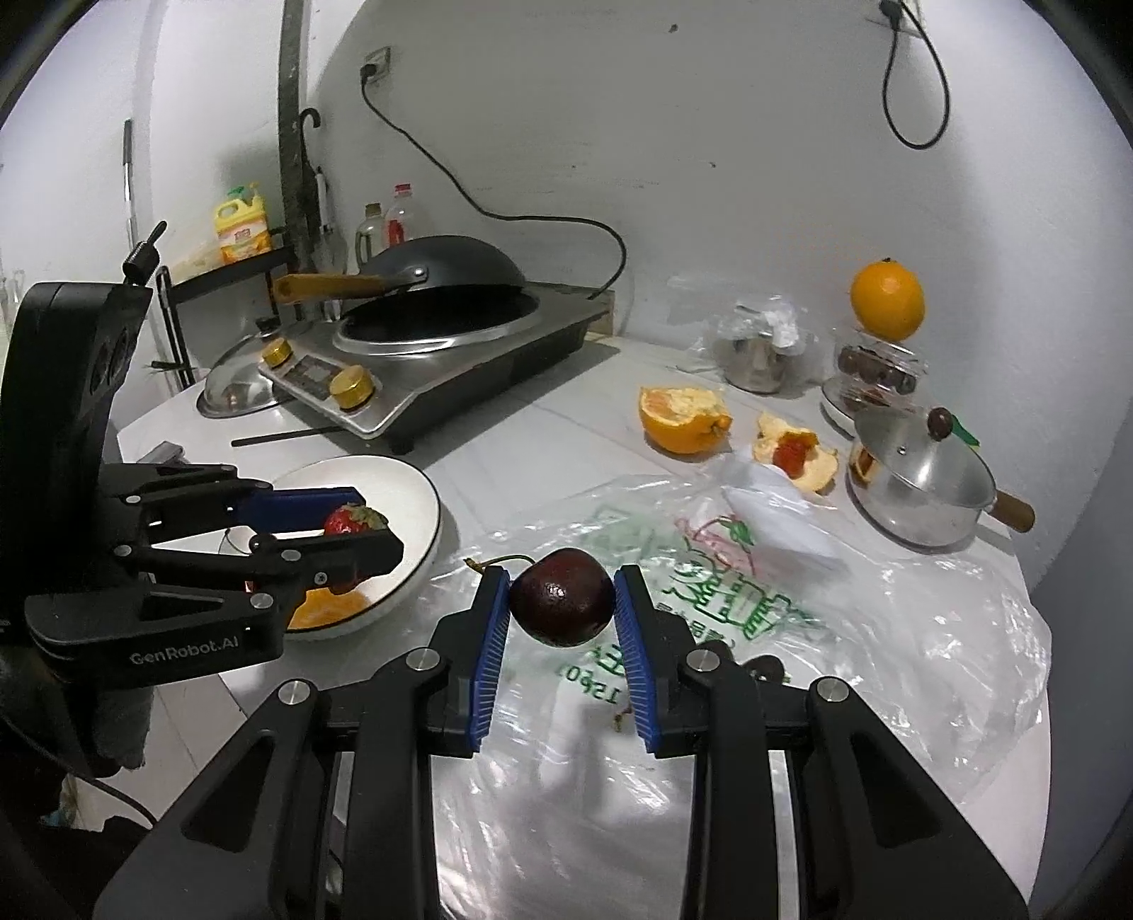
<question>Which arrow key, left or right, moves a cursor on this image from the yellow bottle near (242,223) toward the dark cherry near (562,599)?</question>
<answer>right</answer>
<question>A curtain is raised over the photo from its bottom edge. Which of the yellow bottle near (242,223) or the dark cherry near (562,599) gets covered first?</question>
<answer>the dark cherry</answer>
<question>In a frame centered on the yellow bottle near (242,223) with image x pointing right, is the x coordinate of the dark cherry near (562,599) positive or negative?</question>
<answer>positive</answer>
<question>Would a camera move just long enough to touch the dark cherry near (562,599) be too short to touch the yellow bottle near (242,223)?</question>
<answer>yes</answer>
